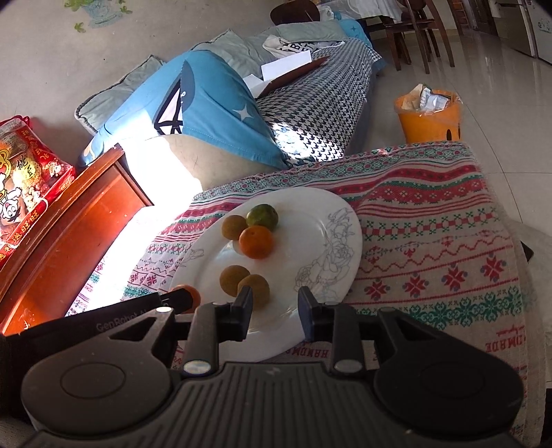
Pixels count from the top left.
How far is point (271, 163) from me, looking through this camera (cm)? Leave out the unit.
37.8

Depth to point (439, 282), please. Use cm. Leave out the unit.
14.3

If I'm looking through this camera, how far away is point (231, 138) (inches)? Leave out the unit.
13.6

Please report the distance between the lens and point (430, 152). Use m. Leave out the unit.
0.233

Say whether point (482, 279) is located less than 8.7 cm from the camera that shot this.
nope

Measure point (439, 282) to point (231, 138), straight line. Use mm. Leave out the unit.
311

